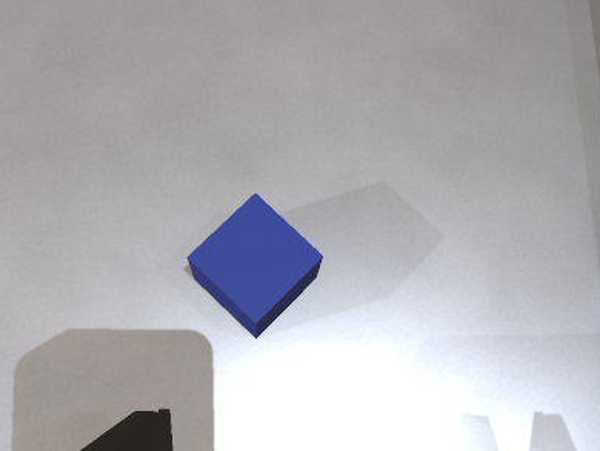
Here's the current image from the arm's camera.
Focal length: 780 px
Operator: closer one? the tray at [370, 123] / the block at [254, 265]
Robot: The block
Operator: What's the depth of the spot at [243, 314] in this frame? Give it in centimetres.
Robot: 18.6 cm
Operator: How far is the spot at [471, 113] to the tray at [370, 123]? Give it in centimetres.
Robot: 3.0 cm
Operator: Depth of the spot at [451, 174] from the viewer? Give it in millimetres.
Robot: 220 mm
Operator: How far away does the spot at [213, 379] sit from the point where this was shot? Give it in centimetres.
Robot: 20.0 cm
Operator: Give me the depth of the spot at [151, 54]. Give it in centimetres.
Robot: 22.5 cm
